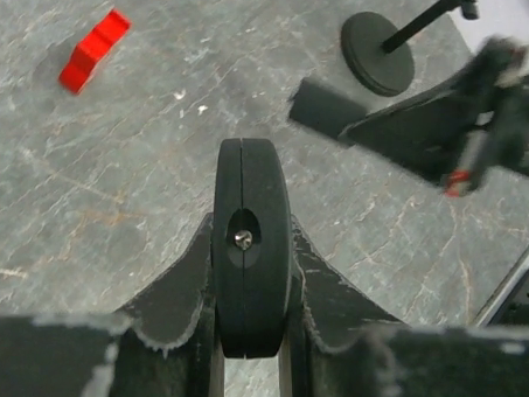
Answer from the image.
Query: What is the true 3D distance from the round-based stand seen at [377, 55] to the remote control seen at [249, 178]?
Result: 570 mm
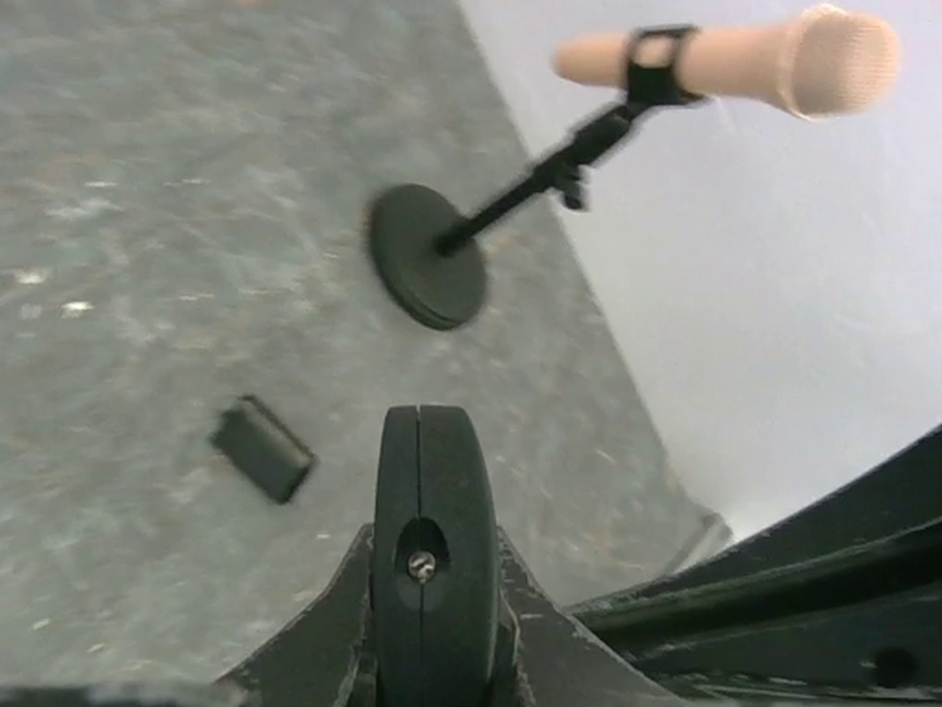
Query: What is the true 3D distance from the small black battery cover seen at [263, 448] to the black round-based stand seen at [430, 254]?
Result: 218 mm
